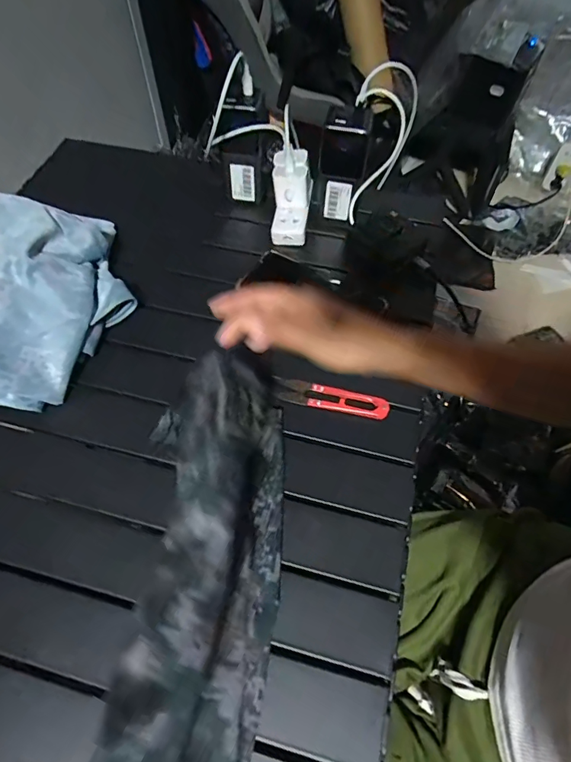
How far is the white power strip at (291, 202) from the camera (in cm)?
55.0
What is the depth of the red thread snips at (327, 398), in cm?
44.1
